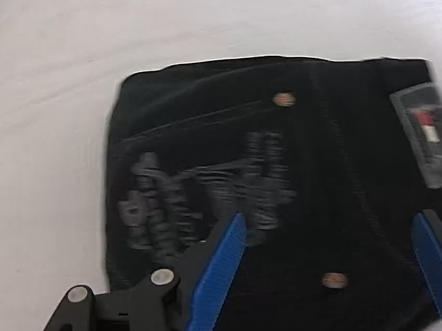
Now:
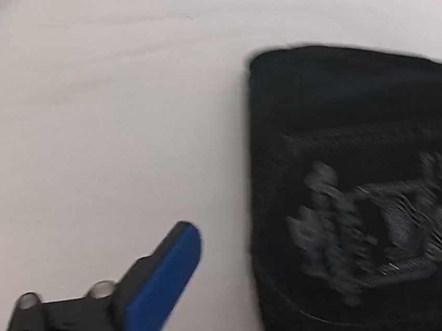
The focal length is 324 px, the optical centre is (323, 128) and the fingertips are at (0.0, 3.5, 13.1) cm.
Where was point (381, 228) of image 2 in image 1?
[205, 203]
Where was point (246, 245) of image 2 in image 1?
[104, 236]
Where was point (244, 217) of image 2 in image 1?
[103, 212]
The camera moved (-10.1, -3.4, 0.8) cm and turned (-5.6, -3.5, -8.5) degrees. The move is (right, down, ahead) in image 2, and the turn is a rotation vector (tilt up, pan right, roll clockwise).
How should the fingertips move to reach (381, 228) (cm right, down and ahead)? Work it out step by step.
Match in image 1: (205, 203)
Lens distortion: large, but it mostly cancels out here
Corrected for the turn = (205, 203) rotated by (5.6, 3.5, 8.5) degrees = (221, 153)
Parallax in x = 221 - 381 = -160 px
Pixels from centre = 221 - 323 = -102 px
Depth = (focal length · move right - pixels from centre · move ahead) / parallax = (324 · (-10.1) - (-102) · 0.8) / (-160) = (-3272.4 - (-81.6)) / (-160) = -3190.8 / (-160) = 19.9 cm
Right of the camera ≈ 3.7 cm
Down from the camera ≈ 6.4 cm
From the fingertips = (right, down, depth) - fingertips = (3.7, 6.4, 19.9) - (0.0, 3.5, 13.1) = (3.7, 2.9, 6.8) cm
Between the fingers? no
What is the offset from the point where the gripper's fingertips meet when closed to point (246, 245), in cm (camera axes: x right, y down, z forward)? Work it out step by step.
Match in image 1: (104, 236)
Lens distortion: too large to triangulate
Depth by eye ≈ 19.6 cm
Right of the camera ≈ -5.0 cm
Down from the camera ≈ 7.6 cm
From the fingertips = (right, down, depth) - fingertips = (-5.0, 7.6, 19.6) - (0.0, 3.5, 13.1) = (-5.0, 4.1, 6.5) cm
Between the fingers? no
